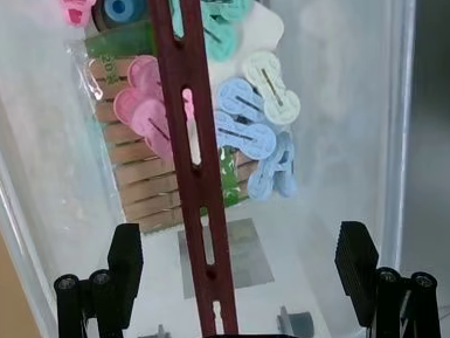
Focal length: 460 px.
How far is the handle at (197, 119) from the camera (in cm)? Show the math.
Physical span ≈ 1.7 cm
Edges: (169, 124), (213, 117)
Apparent span = sqrt((213 - 169)^2 + (124 - 117)^2) = 45 px
Depth = focal length * physical span / apparent span = 460 * 1.7 / 45 = 17.4 cm
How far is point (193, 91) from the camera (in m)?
0.173
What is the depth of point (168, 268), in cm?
35.4
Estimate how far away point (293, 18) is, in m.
0.317
